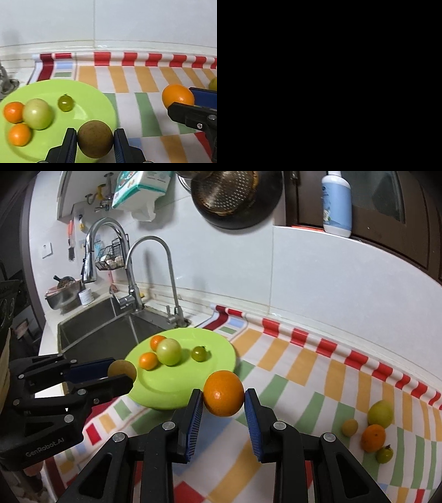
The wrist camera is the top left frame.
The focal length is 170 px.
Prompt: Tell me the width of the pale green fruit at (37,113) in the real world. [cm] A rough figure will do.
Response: 5 centimeters

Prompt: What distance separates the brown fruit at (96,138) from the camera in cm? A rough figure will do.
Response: 11 centimeters

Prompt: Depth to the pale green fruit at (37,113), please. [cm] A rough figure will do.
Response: 25 centimeters

